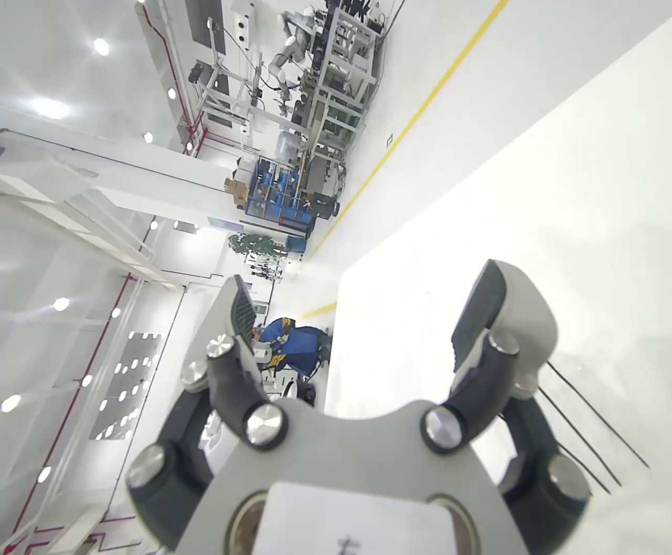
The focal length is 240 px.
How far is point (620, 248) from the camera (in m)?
0.20
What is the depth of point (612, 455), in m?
0.18
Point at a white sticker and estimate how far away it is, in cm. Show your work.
Pixel: (337, 523)
Opposite edges: (262, 518), (451, 518)
Apparent size = 451 − 262 = 189 px
Actual size ≈ 3.5 cm
Depth = focal length × actual size / apparent size = 240 × 3.5 / 189 = 4.4 cm
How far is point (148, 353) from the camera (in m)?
5.97
